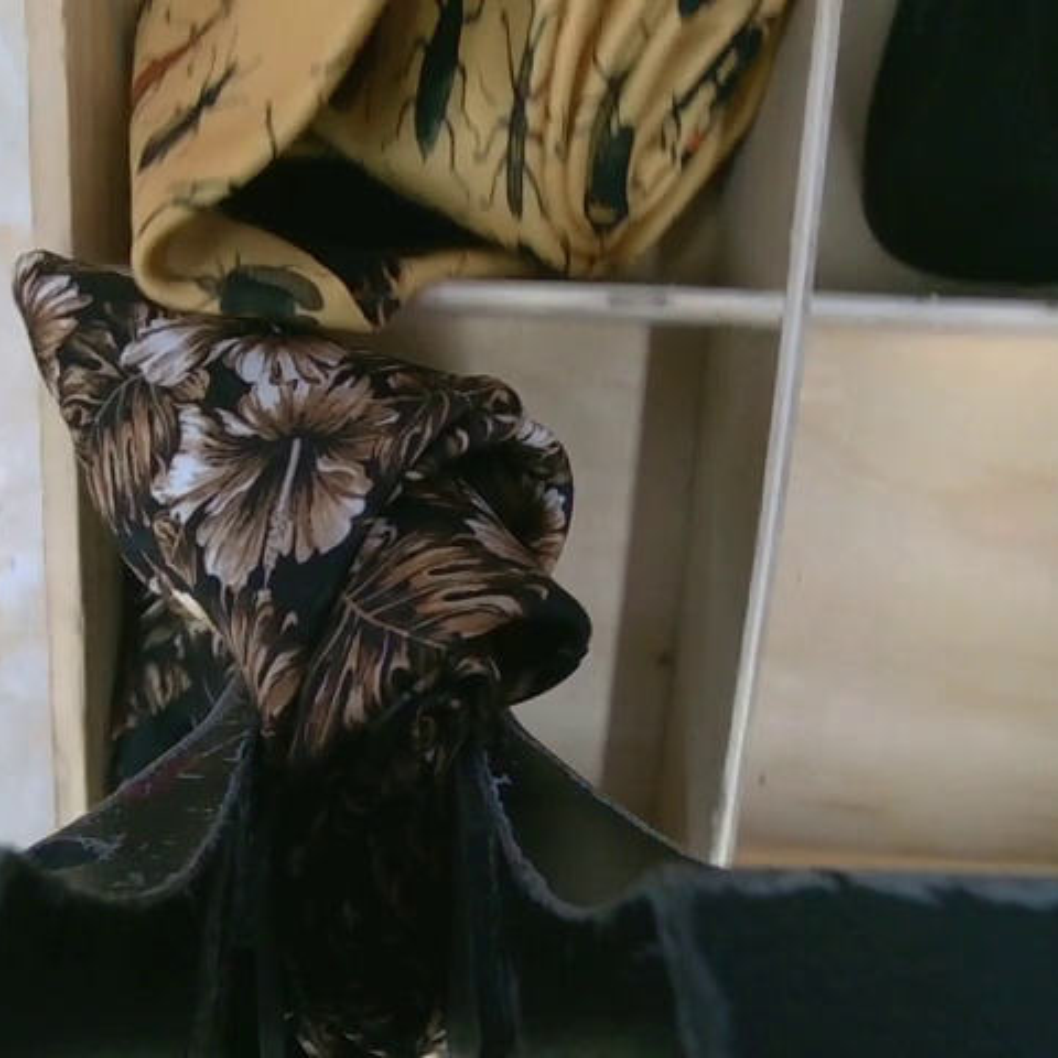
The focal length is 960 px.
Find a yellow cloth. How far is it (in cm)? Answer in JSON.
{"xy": [395, 144], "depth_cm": 14.7}
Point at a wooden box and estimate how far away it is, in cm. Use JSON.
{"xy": [946, 567], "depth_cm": 18.7}
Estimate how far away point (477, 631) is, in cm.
9.1
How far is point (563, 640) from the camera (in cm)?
9.8
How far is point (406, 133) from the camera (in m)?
0.145
